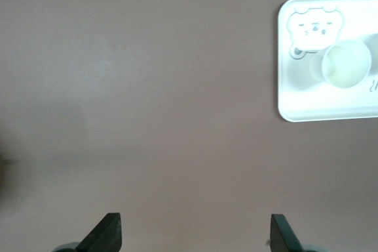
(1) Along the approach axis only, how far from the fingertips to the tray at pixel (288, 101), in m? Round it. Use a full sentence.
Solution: The along-axis distance from the fingertips to the tray at pixel (288, 101) works out to 0.34 m.
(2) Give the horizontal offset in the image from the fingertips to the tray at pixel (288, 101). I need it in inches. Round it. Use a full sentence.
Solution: The sideways correction needed to align the end effector with the tray at pixel (288, 101) is 6 in to the right.
